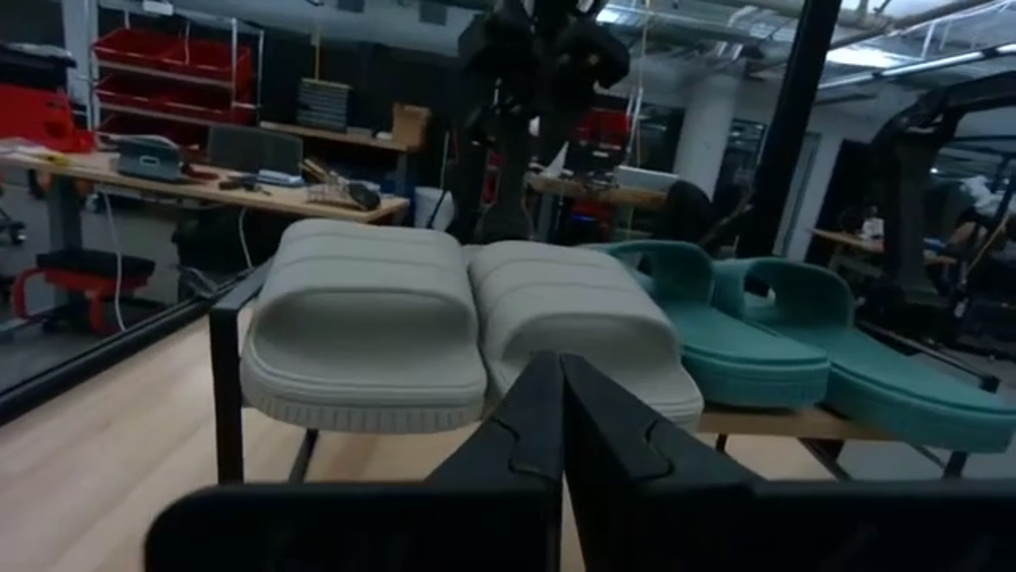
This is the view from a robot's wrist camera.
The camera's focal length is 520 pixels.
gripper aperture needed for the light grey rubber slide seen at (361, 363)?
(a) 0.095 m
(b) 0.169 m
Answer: a
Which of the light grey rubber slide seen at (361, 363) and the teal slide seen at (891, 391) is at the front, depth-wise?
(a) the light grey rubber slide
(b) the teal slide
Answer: a
